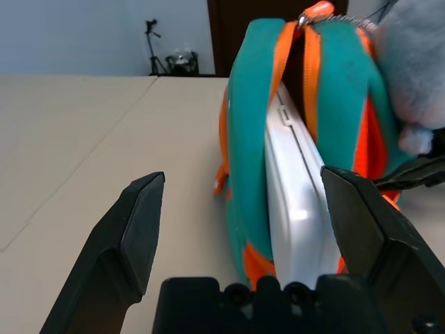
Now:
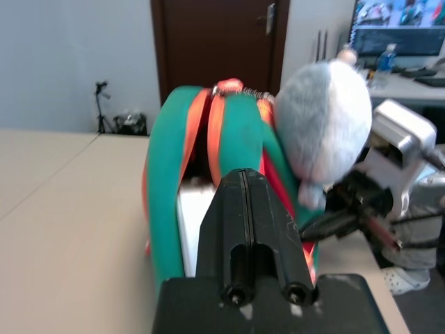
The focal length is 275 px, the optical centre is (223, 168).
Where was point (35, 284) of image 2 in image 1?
hidden
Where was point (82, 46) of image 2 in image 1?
out of view
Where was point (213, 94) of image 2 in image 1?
[301, 24]
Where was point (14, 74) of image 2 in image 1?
[71, 18]
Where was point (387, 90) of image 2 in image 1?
out of view
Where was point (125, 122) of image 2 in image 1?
[177, 61]
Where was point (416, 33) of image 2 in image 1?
out of view
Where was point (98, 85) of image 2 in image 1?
[148, 23]
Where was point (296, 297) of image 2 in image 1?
on the gripper
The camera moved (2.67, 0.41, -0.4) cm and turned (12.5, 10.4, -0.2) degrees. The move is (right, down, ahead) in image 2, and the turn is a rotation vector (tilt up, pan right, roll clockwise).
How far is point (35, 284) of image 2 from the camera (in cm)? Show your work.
Match in image 1: hidden, so can't triangulate
Depth: about 33.6 cm
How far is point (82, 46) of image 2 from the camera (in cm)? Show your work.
Match in image 1: out of view, so can't triangulate
Depth: about 212.0 cm
